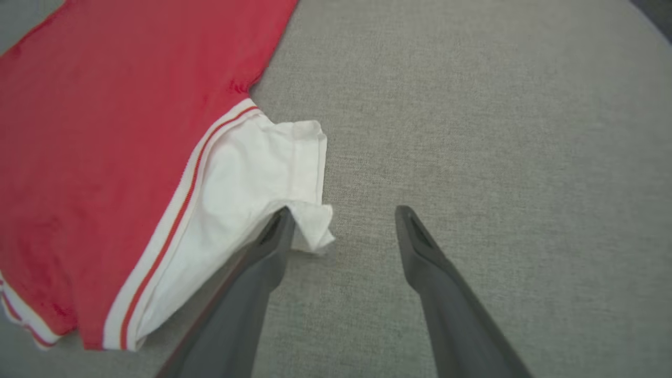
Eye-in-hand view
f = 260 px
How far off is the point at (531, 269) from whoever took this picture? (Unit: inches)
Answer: Roughly 5.1 inches.
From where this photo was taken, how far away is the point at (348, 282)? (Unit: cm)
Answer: 13.5 centimetres or so.
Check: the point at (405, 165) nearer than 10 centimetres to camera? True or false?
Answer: false
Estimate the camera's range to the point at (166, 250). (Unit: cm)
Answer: The camera is 13.9 centimetres from the point at (166, 250).
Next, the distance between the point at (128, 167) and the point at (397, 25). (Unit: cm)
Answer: About 23.9 centimetres, straight-line.
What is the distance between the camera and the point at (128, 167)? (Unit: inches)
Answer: That's 6.4 inches.
